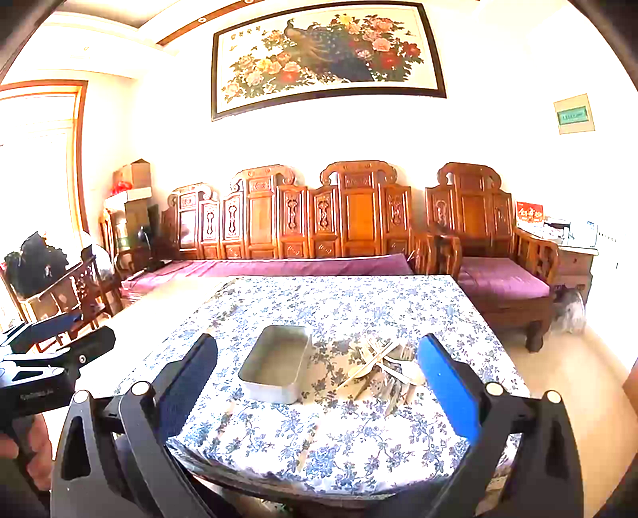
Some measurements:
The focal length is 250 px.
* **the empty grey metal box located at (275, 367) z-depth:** 53.5 cm
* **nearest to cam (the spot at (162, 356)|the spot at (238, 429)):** the spot at (238, 429)
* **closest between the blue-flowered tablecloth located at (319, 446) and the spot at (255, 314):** the blue-flowered tablecloth located at (319, 446)
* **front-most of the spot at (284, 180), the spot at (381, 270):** the spot at (381, 270)
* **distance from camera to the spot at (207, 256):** 187.7 cm
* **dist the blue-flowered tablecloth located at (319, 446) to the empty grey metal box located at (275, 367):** 23.6 cm
